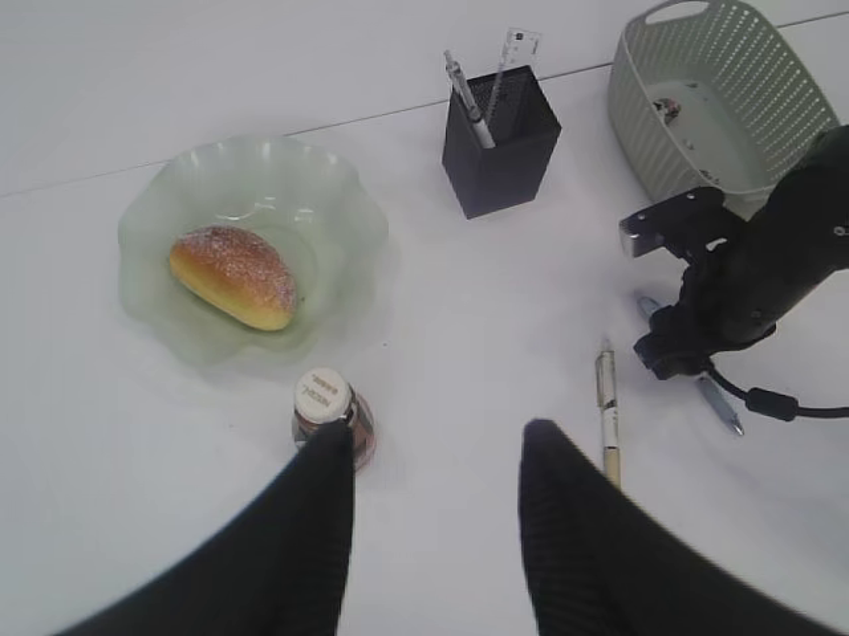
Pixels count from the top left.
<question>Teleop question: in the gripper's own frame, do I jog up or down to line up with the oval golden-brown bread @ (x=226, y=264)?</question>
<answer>Down.</answer>
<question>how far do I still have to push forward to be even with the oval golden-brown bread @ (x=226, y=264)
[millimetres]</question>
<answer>Approx. 390 mm.</answer>
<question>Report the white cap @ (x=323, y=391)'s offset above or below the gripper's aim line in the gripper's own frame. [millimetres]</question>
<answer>113 mm down.</answer>
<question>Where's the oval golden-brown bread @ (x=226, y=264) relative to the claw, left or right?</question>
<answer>Left.</answer>
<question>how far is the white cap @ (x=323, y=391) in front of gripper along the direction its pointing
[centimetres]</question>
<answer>Approx. 23.0 cm.</answer>
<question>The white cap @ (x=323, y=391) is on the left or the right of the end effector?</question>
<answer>Left.</answer>
